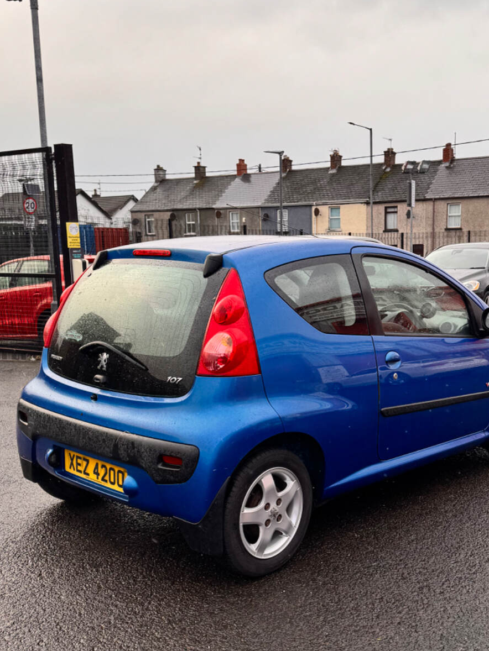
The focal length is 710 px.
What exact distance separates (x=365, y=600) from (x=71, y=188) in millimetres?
8097

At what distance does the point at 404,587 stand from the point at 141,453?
1397 millimetres

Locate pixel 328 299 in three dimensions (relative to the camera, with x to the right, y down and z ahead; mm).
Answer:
(453, -137, 3807)

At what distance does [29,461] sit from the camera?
4.11 m

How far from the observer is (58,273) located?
33.1 ft

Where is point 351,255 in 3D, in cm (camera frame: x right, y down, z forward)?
(61, -40, 406)

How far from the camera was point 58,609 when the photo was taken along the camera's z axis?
128 inches

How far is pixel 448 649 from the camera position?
2.80 metres

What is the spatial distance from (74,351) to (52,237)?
252 inches

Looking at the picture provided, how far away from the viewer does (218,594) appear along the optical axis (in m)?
3.29

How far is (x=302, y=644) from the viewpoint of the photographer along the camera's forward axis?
2.86m

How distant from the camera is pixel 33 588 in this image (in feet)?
11.3

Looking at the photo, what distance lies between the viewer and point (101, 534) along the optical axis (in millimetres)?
4055

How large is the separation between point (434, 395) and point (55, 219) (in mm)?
6973

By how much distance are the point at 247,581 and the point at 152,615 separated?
50 centimetres

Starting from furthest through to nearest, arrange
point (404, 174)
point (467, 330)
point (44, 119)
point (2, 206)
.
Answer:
point (404, 174), point (44, 119), point (2, 206), point (467, 330)

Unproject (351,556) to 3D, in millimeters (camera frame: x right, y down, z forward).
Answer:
(559, 1208, 3666)

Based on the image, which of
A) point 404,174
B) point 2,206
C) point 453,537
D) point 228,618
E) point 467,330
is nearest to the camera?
point 228,618

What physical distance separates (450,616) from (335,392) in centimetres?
120

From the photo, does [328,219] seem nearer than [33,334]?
No

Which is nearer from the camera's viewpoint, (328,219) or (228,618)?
(228,618)

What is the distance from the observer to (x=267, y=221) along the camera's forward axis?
5722 cm

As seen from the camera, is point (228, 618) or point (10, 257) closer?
point (228, 618)
